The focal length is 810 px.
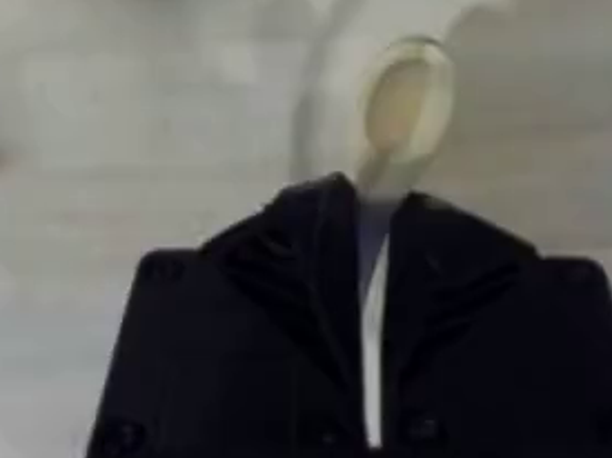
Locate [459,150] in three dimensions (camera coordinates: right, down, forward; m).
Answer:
(0.061, -0.032, 0.320)

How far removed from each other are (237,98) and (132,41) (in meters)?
0.049

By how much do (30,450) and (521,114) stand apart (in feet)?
0.850

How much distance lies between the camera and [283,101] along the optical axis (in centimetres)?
32.7

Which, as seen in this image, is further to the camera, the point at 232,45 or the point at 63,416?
the point at 63,416

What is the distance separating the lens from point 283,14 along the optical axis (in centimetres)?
31.9

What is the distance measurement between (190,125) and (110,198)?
0.155 ft

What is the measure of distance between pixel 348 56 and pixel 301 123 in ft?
0.108

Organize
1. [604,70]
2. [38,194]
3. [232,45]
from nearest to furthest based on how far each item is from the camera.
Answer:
[604,70], [232,45], [38,194]

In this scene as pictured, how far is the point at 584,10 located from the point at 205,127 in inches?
6.20

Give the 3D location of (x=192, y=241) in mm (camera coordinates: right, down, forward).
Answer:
(-47, 5, 347)

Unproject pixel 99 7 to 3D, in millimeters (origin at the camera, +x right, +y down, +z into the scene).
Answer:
(-84, -90, 330)

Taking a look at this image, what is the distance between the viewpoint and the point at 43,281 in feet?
1.186

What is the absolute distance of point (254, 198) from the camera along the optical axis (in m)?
0.338

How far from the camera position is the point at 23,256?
0.360 metres

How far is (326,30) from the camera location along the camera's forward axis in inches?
12.51

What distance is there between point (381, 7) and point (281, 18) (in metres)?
0.040

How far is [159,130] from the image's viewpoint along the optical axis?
13.31 inches

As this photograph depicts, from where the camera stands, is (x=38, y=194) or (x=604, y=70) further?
(x=38, y=194)

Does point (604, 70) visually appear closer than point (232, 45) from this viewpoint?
Yes

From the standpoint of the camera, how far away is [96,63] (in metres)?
0.336

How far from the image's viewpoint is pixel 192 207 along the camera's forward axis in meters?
0.344

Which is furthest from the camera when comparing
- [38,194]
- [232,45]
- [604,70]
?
[38,194]
